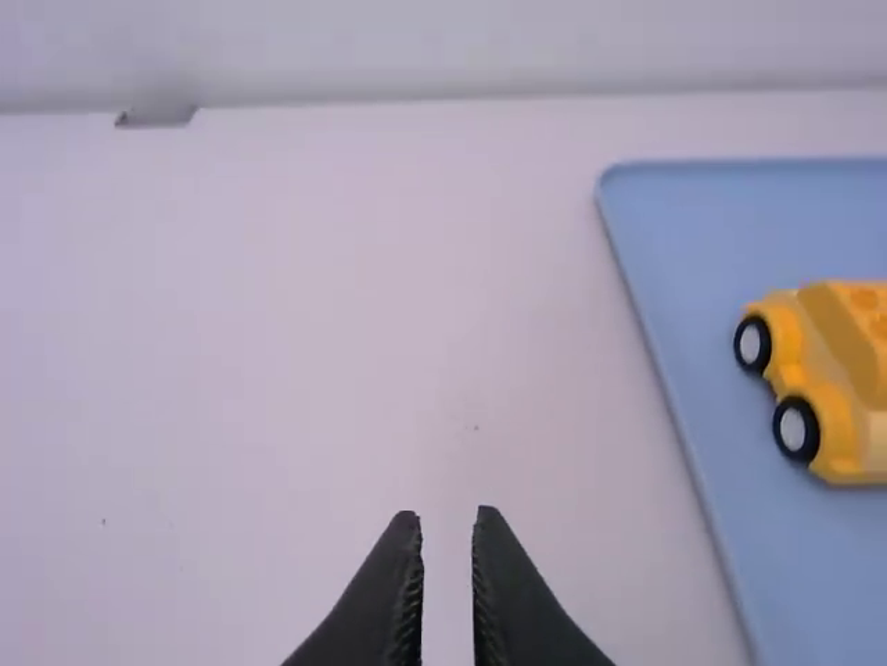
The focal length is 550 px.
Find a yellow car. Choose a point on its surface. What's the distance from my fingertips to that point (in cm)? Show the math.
Where the fingertips would meet: at (449, 539), depth ≈ 9.5 cm
Yellow car: at (814, 340), depth ≈ 23.5 cm
Ahead = object depth - fingertip depth = 23.5 - 9.5 = 14.0 cm
Right of the fingertips ≈ 16.0 cm
Down from the fingertips ≈ -3.4 cm
Distance = √(ahead² + right² + down²) = √(14.0² + 16.0² + (-3.4)²) = 21.5 cm
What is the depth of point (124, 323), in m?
0.307
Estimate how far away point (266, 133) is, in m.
0.453
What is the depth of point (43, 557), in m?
0.220
